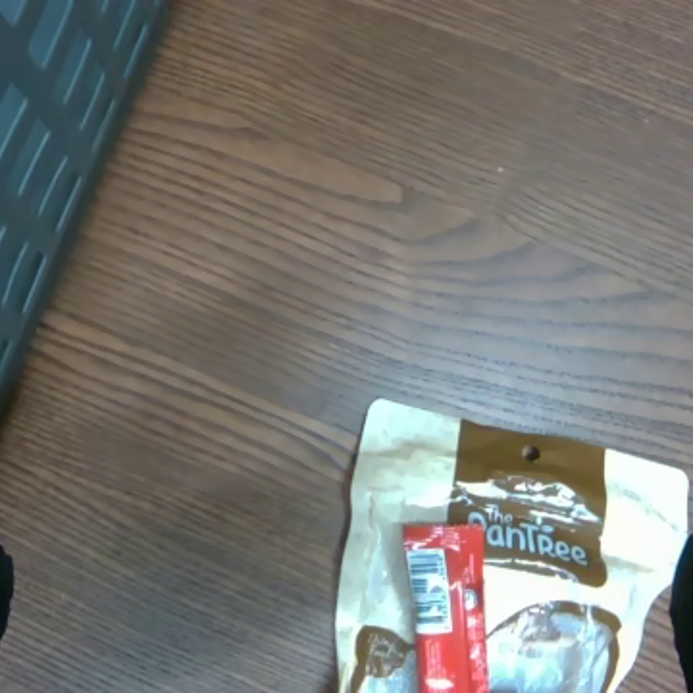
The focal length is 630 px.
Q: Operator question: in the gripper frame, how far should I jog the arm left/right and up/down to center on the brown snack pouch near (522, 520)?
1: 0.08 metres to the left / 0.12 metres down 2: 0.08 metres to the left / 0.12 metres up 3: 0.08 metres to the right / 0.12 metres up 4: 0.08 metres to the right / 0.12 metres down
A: 4
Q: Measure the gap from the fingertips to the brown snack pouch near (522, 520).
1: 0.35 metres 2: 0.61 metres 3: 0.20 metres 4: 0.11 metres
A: 3
